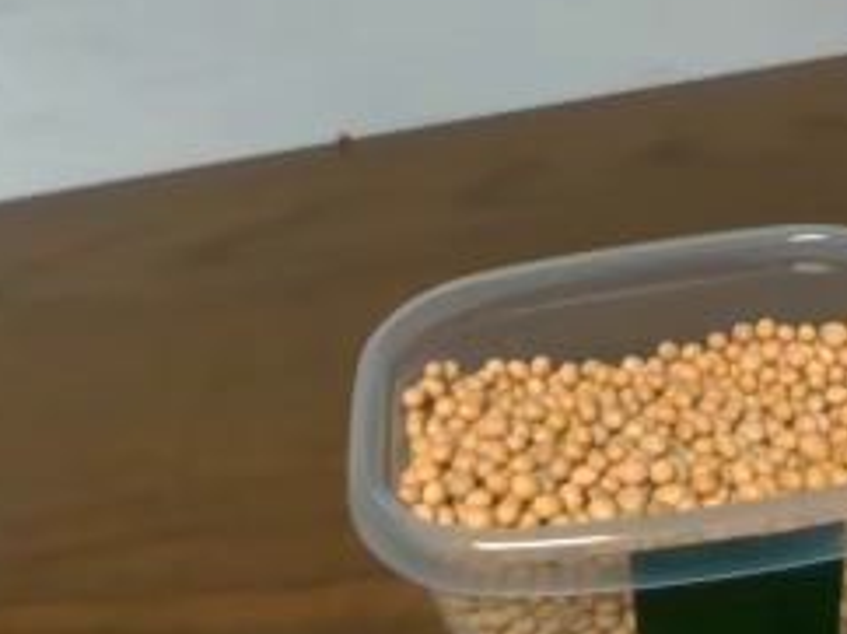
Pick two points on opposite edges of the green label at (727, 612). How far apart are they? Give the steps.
Real size ~ 4.6 cm
Edges: (638, 612), (838, 612)
Size in pixels = 838 - 638 = 200 px
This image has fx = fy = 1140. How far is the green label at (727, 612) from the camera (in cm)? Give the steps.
Depth = focal length * real size / size in pixels = 1140 * 4.6 / 200 = 26.2 cm
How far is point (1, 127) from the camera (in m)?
0.61
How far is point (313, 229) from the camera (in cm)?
54.3
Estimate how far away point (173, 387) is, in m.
0.45
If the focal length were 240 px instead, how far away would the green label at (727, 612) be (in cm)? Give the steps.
Depth = focal length * real size / size in pixels = 240 * 4.6 / 200 = 5.5 cm
